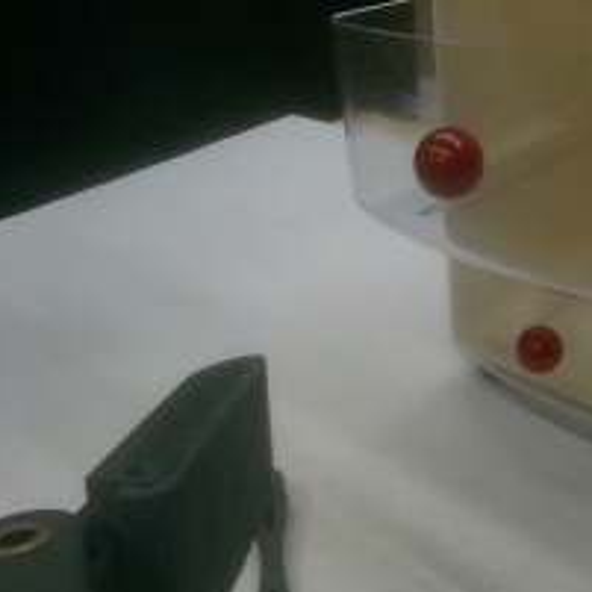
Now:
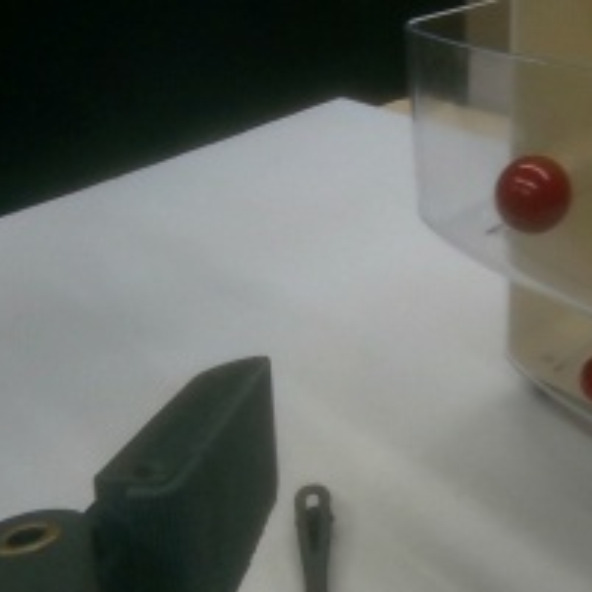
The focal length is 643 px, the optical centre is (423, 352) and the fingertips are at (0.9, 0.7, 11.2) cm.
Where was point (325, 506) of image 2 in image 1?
[281, 489]
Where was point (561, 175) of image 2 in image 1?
[472, 143]
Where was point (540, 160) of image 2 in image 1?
[454, 131]
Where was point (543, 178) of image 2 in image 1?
[456, 146]
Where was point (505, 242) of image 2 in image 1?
[439, 224]
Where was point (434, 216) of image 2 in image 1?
[369, 201]
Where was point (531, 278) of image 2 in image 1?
[466, 251]
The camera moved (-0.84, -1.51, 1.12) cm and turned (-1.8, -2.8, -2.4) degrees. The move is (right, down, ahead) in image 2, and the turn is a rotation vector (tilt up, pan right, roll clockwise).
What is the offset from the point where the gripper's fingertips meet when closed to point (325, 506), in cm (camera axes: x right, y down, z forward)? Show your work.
In image 1: (281, 489)
Lens distortion: small
Corrected for the turn = (281, 489) rotated by (1.8, 2.8, 2.4) degrees = (309, 461)
Disparity in y = 461 − 506 = -45 px
Pixels from centre = 461 − 352 = 109 px
Depth = (focal length × move down − pixels from centre × move ahead) ÷ disparity = (643 × (-1.51) − 109 × 1.12) ÷ (-45) = (-970.93 − 122.08) ÷ (-45) = -1093.01 ÷ (-45) = 24.3 cm
Right of the camera = (x − centre x) × depth ÷ focal length = (325 − 423) × 24.3 ÷ 643 = -3.7 cm
Down from the camera = (y − centre y) × depth ÷ focal length = (506 − 352) × 24.3 ÷ 643 = 5.8 cm
From the fingertips = (right, down, depth) − fingertips = (-3.7, 5.8, 24.3) − (0.9, 0.7, 11.2) = (-4.6, 5.1, 13.1) cm
Would the fingertips close on that exact spot? no
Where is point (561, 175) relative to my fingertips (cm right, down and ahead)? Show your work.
In image 1: (472, 143)
Lens distortion: small
Corrected for the turn = (472, 143) rotated by (1.8, 2.8, 2.4) degrees = (514, 122)
Disparity in y = 122 − 175 = -53 px
Pixels from centre = 122 − 352 = -230 px
Depth = (focal length × move down − pixels from centre × move ahead) ÷ disparity = (643 × (-1.51) − (-230) × 1.12) ÷ (-53) = (-970.93 − (-257.6)) ÷ (-53) = -713.33 ÷ (-53) = 13.5 cm
Right of the camera = (x − centre x) × depth ÷ focal length = (561 − 423) × 13.5 ÷ 643 = 2.9 cm
Down from the camera = (y − centre y) × depth ÷ focal length = (175 − 352) × 13.5 ÷ 643 = -3.7 cm
From the fingertips = (right, down, depth) − fingertips = (2.9, -3.7, 13.5) − (0.9, 0.7, 11.2) = (2.0, -4.4, 2.3) cm
Would the fingertips close on that exact spot? no
